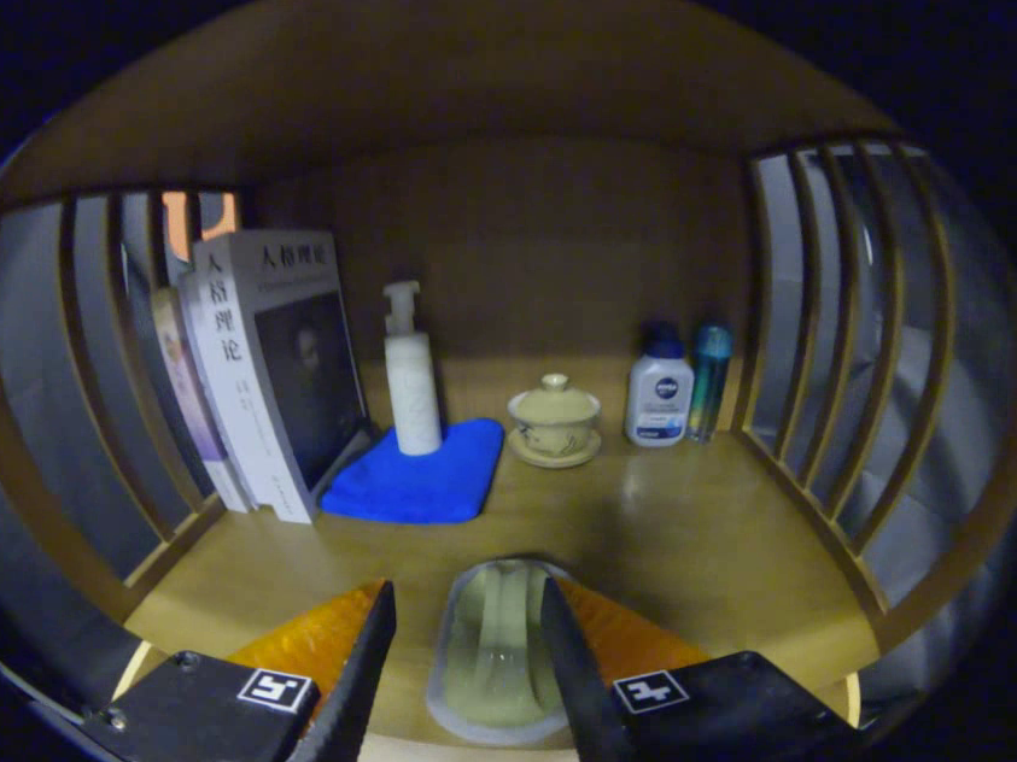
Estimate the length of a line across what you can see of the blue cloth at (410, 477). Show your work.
Real span ≈ 14.4 cm
Endpoints: (329, 488), (495, 467)
Span in the image = √((495 − 329)² + (488 − 467)²) = 167 px
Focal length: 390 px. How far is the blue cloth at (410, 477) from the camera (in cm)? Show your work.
Distance from the camera = focal length × real span / span in the image = 390 × 14.4 / 167 = 33.6 cm
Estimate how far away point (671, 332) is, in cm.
31.9
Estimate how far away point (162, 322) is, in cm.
21.6
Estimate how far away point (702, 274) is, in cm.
29.9
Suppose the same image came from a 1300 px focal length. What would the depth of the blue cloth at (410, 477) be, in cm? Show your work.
Distance from the camera = focal length × real span / span in the image = 1300 × 14.4 / 167 = 112.1 cm
